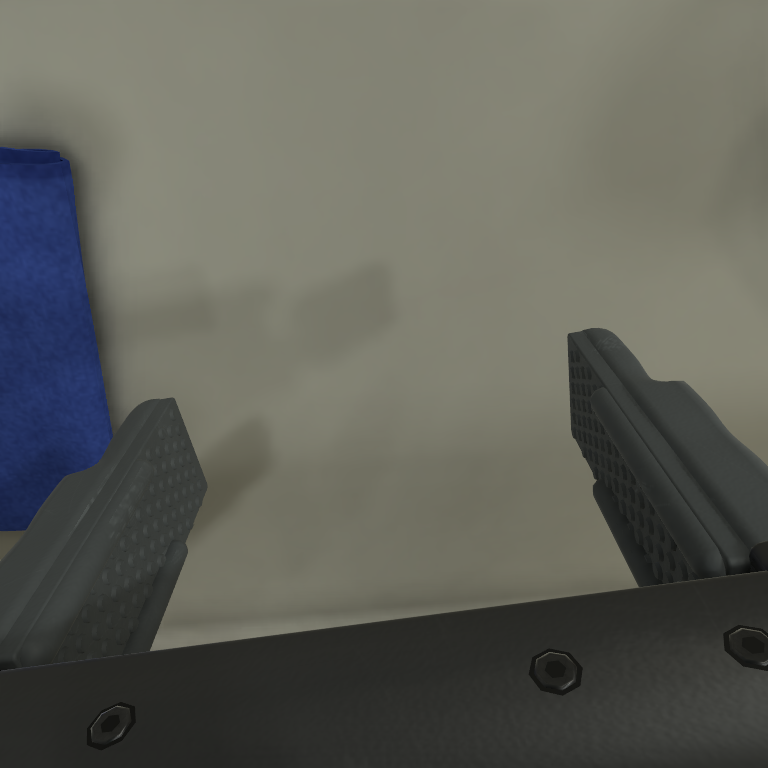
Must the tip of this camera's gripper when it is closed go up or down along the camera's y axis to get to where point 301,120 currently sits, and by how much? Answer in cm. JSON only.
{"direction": "up", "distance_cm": 10.9}

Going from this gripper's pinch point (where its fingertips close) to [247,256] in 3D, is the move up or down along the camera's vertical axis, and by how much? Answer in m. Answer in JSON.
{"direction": "up", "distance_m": 0.062}

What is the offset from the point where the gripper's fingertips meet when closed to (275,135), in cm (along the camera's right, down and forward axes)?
(-4.0, -10.4, 8.4)

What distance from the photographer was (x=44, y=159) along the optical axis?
8.91 inches

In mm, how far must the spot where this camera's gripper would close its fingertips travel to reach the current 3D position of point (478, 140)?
145

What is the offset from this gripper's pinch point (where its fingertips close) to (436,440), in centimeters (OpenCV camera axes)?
(3.0, 2.3, 17.5)

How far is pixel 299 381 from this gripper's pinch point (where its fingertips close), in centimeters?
15.3

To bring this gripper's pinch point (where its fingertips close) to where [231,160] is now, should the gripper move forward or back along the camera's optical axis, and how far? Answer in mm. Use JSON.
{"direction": "forward", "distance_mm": 88}

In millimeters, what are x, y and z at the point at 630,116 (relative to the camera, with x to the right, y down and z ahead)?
(98, -107, 245)

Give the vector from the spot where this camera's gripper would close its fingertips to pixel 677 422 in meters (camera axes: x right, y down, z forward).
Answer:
(0.051, -0.001, -0.050)

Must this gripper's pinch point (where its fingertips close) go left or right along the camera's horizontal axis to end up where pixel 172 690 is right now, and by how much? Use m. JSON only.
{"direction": "left", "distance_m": 0.020}

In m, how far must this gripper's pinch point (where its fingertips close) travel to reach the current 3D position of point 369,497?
0.203

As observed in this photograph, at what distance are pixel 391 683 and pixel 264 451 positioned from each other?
0.272 metres

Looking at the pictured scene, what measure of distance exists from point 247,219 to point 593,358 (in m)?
0.173

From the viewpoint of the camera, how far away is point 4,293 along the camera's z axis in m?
0.248

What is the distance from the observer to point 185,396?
30.0 cm

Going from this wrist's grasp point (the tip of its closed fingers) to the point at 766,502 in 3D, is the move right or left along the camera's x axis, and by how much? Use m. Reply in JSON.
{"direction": "right", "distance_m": 0.054}

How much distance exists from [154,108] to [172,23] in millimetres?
30

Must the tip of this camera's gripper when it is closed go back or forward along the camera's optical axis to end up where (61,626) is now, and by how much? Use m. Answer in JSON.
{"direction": "back", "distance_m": 0.063}

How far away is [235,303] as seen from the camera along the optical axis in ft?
0.903
